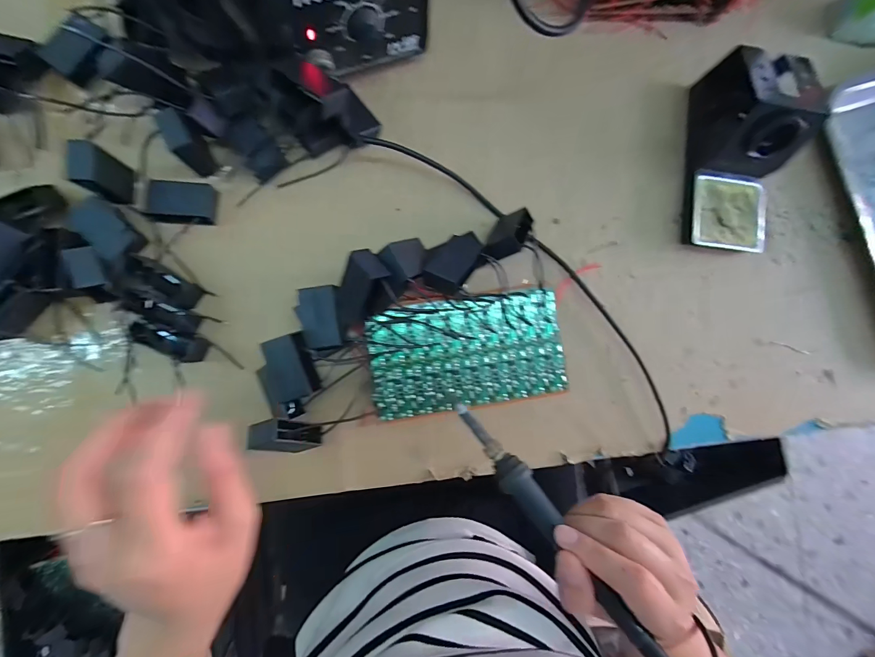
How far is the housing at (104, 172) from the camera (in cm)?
28.5
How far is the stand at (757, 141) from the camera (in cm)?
34.1
